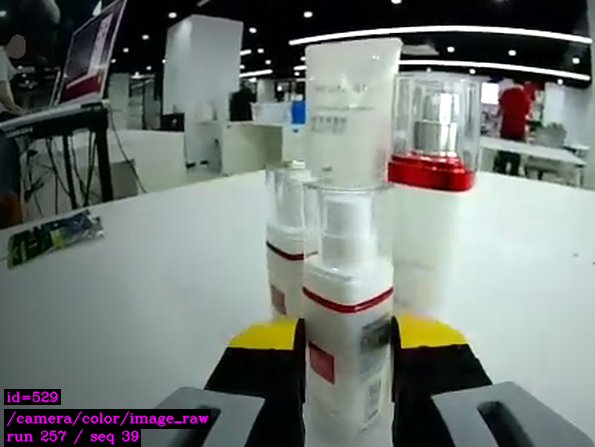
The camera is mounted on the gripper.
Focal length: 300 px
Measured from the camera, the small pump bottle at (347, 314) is 3.7 inches away.
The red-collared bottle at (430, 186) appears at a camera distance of 4.4 inches.
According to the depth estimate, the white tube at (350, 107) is 5.5 inches from the camera.
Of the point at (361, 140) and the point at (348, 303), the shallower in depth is the point at (348, 303).
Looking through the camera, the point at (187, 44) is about 153.8 inches away.
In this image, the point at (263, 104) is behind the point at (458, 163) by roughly 129.2 inches.
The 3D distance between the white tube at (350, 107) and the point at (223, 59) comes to 196.6 inches.
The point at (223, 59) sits 167.4 inches from the camera.
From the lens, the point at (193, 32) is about 151.9 inches away.
